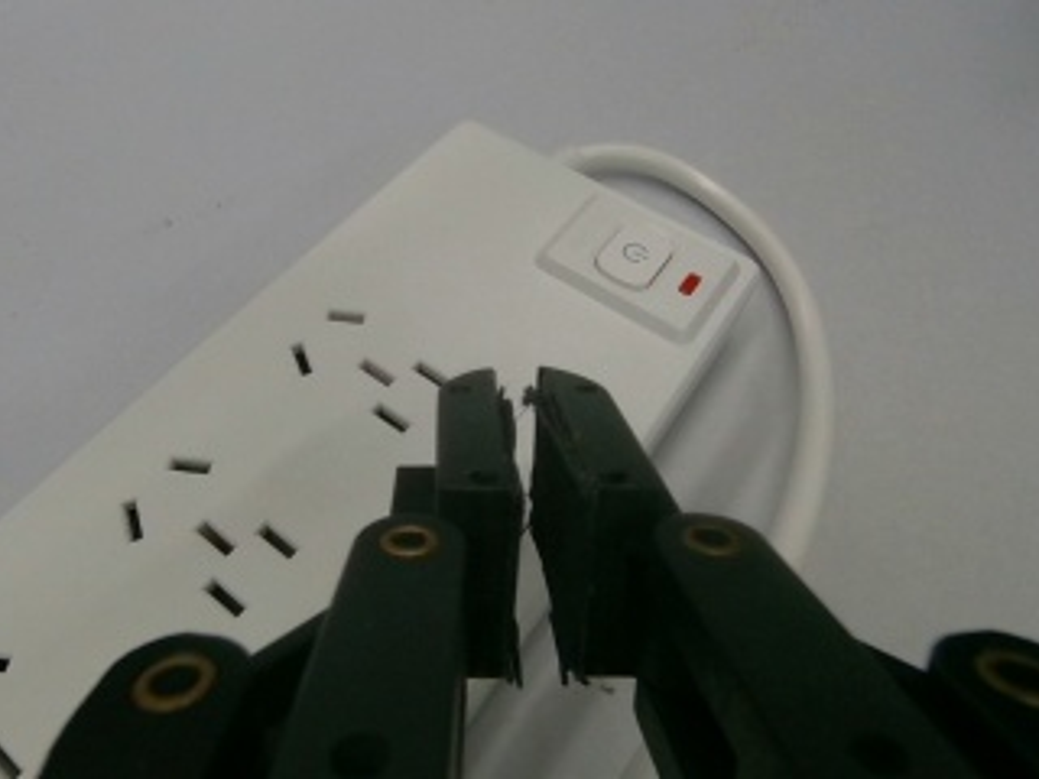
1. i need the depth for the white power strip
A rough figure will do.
157 millimetres
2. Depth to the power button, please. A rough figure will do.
157 millimetres
